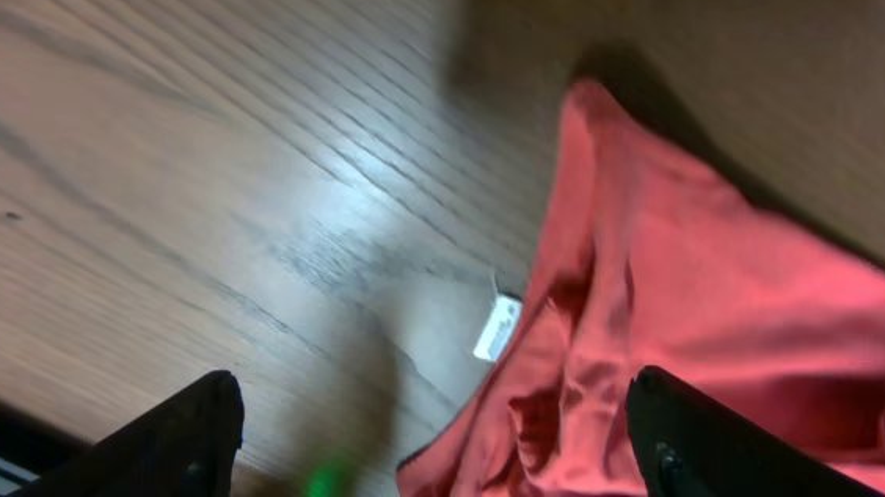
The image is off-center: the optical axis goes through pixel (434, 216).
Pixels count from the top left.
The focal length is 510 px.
Report the 3D vector pointing from the gripper's fingertips to the white tag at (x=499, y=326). Axes: x forward, y left, z up. Units: mm. [115, -27, -12]
